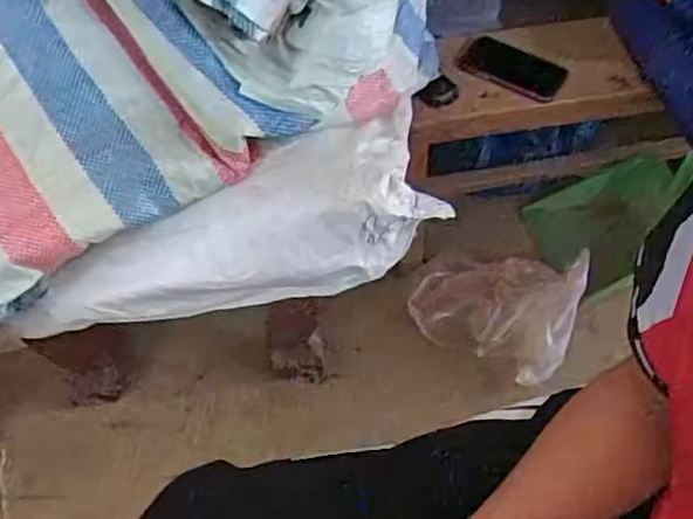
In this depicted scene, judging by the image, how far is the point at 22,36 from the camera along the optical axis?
2.876 ft

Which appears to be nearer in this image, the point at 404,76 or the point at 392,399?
the point at 404,76

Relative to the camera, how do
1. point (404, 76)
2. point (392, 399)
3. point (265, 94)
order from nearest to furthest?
point (265, 94)
point (404, 76)
point (392, 399)

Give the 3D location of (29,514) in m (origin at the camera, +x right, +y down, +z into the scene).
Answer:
(-0.519, 0.419, 1.199)

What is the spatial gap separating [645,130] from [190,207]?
3.500 ft

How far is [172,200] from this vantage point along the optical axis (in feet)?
2.73

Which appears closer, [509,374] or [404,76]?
[404,76]

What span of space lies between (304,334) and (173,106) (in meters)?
0.59

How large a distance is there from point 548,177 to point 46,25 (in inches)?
39.45

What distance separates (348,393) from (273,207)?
1.808 ft

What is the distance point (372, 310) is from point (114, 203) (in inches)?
25.44

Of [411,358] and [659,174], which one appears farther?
[659,174]

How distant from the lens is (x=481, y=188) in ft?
4.87

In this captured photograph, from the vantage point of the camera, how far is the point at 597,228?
1506mm

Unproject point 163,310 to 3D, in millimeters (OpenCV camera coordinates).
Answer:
(-229, 64, 916)

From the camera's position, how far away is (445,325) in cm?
134.4

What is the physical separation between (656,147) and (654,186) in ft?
0.27

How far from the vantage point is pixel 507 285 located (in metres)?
1.36

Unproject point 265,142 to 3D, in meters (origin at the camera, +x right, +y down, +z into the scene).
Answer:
(-0.092, -0.133, 0.830)

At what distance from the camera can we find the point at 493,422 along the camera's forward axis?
66.7 cm

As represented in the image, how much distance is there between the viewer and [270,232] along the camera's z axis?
2.809 ft

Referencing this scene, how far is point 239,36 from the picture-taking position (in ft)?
2.58

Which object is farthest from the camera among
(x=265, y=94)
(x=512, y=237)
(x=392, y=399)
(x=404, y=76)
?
(x=512, y=237)
